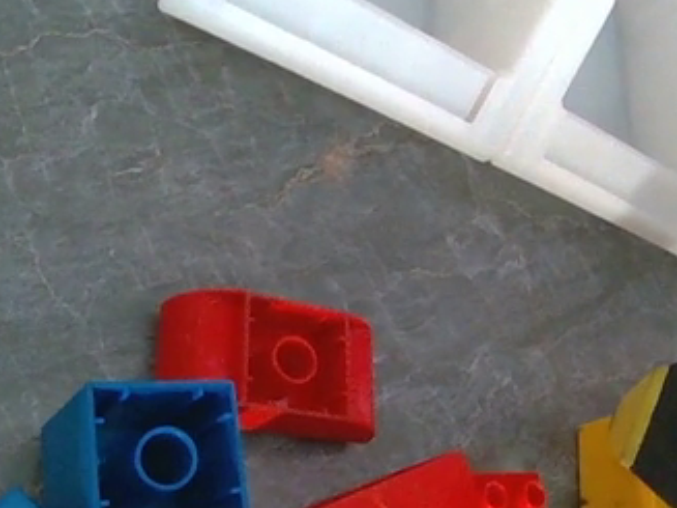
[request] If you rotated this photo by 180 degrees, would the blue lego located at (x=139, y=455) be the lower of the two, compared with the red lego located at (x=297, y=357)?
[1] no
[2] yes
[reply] [1] no
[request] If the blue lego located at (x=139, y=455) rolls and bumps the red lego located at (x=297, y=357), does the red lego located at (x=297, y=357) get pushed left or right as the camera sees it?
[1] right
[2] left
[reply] [1] right
